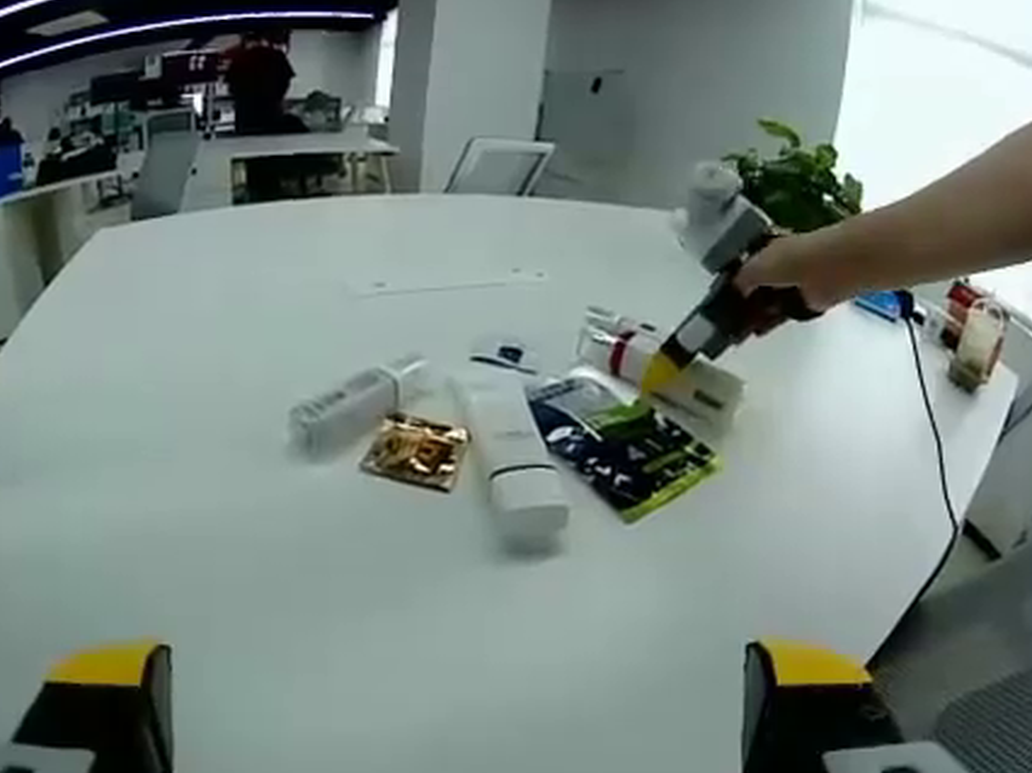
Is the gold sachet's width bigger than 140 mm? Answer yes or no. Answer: No
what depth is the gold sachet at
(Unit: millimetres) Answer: About 354 mm
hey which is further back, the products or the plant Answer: The plant
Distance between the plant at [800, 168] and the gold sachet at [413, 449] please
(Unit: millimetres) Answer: About 950 mm
